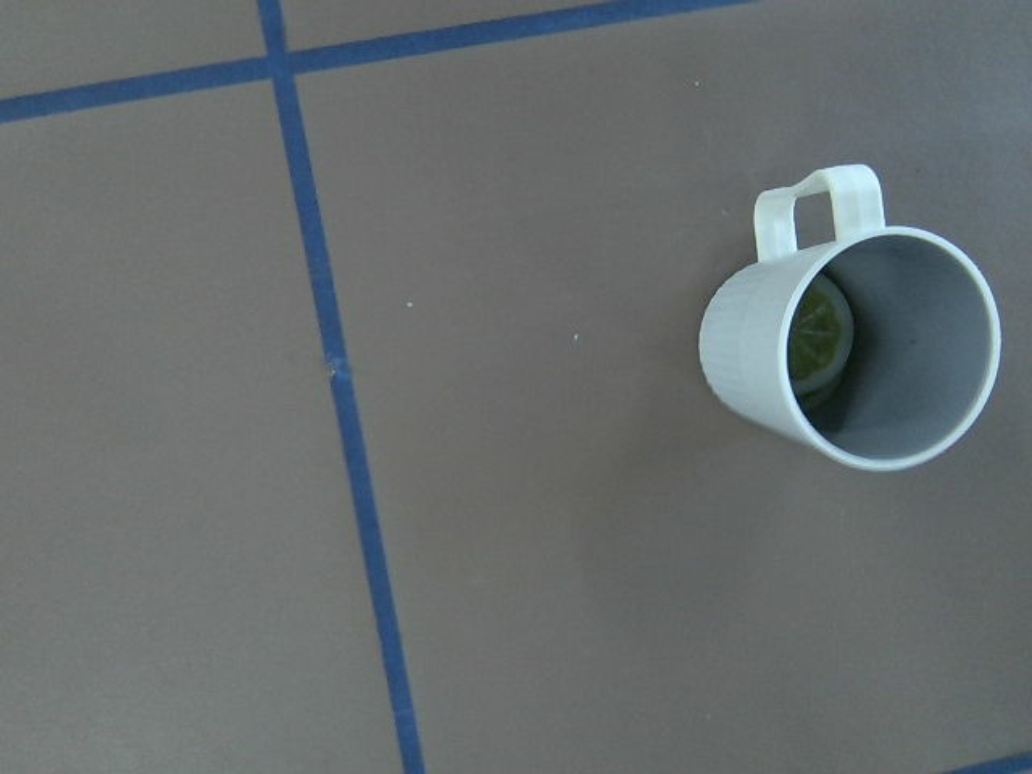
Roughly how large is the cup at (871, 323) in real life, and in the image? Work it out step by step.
True span ≈ 10.1 cm
Endpoints: (752, 266), (993, 382)
Span in pixels = √((993 − 752)² + (382 − 266)²) = 267 px
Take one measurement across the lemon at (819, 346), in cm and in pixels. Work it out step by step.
True span ≈ 5.9 cm
Endpoints: (816, 404), (824, 275)
Span in pixels = √((824 − 816)² + (404 − 275)²) = 129 px
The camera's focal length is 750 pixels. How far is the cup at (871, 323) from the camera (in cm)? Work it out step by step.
Distance from the camera = focal length × true span ÷ span in pixels = 750 × 10.1 ÷ 267 = 28.4 cm
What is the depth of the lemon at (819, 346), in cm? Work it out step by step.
Distance from the camera = focal length × true span ÷ span in pixels = 750 × 5.9 ÷ 129 = 34.3 cm
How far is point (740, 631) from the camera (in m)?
0.368
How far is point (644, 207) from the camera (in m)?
0.349
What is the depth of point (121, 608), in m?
0.344
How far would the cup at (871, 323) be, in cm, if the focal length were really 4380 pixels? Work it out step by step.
Distance from the camera = focal length × true span ÷ span in pixels = 4380 × 10.1 ÷ 267 = 165.7 cm
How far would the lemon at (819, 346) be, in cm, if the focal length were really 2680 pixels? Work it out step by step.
Distance from the camera = focal length × true span ÷ span in pixels = 2680 × 5.9 ÷ 129 = 122.6 cm
